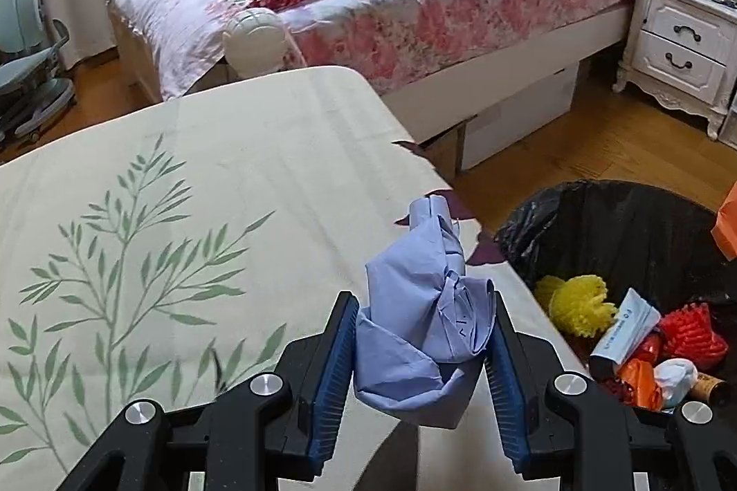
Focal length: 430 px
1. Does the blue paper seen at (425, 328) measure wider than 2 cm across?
yes
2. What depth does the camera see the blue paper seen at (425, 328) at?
0.101 m
